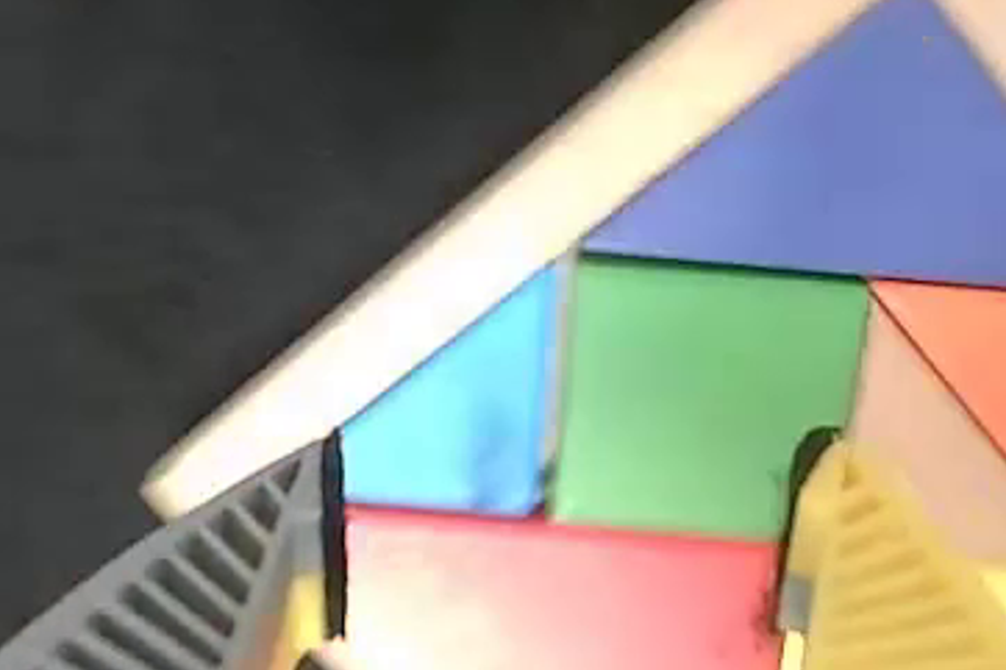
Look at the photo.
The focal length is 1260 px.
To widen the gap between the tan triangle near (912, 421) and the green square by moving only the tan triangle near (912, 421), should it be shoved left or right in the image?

right

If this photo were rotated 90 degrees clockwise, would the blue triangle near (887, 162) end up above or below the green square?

below

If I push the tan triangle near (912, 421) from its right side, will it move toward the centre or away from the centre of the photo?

toward the centre

